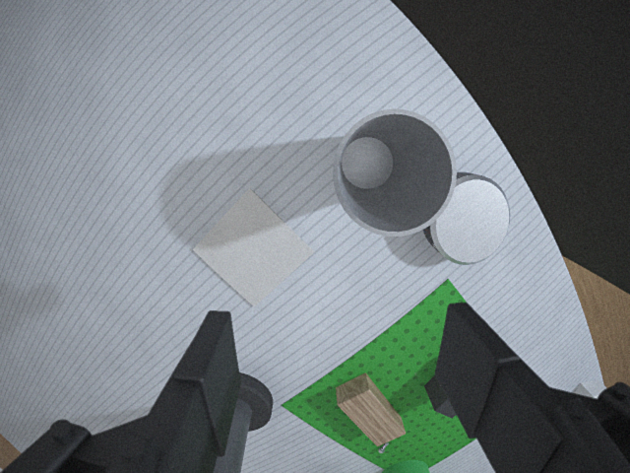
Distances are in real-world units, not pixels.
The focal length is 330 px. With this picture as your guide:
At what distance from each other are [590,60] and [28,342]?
1.022m

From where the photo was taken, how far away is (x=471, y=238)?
10.86 inches

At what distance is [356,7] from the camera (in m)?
0.251

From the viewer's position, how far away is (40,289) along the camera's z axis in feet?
1.080

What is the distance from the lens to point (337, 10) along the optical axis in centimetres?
25.2

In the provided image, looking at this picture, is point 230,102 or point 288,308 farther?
point 288,308

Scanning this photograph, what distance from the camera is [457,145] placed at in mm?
287

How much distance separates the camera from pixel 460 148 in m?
0.287

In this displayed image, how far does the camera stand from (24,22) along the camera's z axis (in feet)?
0.760

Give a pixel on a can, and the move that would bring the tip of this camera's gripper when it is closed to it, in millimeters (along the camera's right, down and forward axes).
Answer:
[471,221], offset (132, -46, 180)

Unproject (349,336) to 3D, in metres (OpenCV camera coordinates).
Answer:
(0.038, 0.108, 0.342)

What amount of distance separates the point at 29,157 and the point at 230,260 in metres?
0.291

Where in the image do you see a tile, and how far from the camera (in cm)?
(253, 248), 31.0 cm

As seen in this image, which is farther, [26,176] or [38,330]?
[38,330]

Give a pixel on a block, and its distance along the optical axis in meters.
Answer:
(369, 410), 0.333 meters

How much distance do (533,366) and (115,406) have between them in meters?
0.609

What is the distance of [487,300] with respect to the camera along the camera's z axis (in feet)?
1.091

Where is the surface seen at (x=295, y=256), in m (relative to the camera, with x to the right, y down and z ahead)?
(-0.018, 0.019, 0.312)

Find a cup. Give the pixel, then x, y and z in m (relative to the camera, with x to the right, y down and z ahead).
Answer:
(394, 172), at (0.071, -0.057, 0.283)

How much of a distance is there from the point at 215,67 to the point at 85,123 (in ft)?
0.515

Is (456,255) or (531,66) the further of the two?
(531,66)
